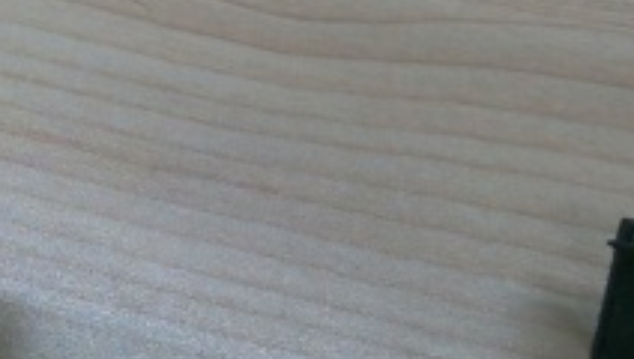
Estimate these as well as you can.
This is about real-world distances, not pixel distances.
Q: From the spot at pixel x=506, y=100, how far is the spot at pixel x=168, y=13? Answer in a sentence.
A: I get 65 mm.
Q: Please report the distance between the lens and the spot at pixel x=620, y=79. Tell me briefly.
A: About 128 mm.
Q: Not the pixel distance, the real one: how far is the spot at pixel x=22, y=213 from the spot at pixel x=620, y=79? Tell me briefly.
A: Estimated: 109 mm.
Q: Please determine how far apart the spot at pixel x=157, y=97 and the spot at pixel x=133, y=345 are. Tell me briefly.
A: Looks like 45 mm.
